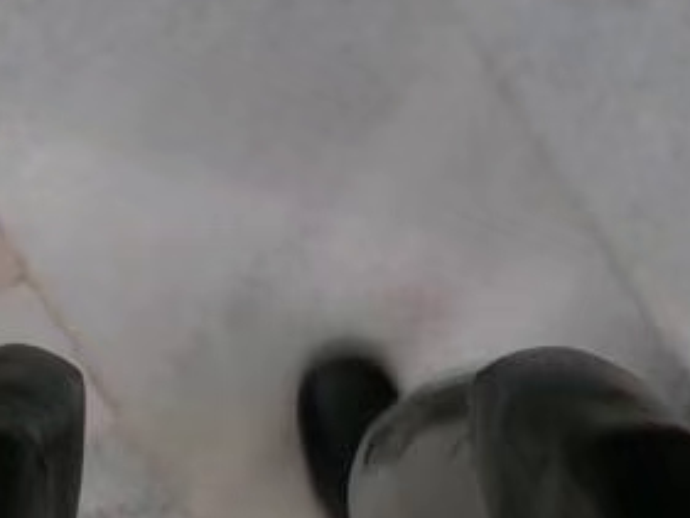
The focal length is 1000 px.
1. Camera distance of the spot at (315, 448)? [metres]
Around 0.630m.
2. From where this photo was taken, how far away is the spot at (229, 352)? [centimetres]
Around 63.7cm.
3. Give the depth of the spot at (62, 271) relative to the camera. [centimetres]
Around 62.9cm.
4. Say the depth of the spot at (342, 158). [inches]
Around 25.6in.
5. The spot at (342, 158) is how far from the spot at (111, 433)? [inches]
Around 9.1in.
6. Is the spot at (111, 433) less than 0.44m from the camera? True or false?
False.
